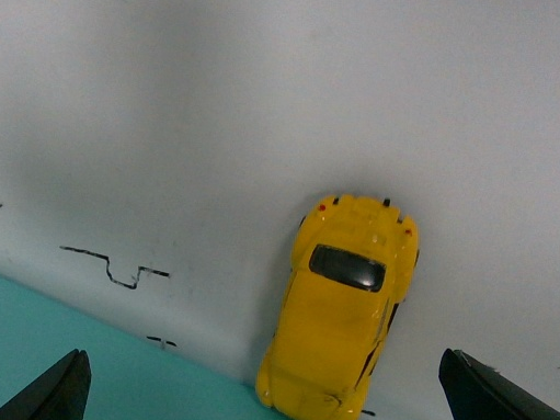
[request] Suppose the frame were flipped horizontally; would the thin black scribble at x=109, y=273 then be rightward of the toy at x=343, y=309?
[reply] Yes.
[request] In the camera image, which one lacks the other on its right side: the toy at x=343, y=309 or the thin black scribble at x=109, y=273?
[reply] The toy.
